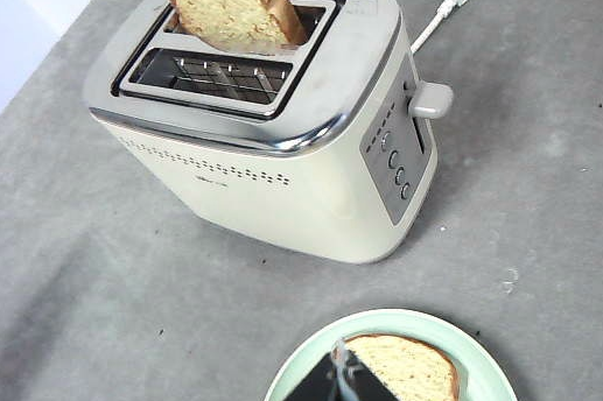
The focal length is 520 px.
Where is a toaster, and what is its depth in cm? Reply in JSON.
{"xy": [299, 148], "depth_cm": 33.0}
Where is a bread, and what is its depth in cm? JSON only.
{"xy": [254, 20], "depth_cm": 38.6}
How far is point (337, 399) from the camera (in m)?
0.112
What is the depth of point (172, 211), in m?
0.594
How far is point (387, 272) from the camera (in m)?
0.472
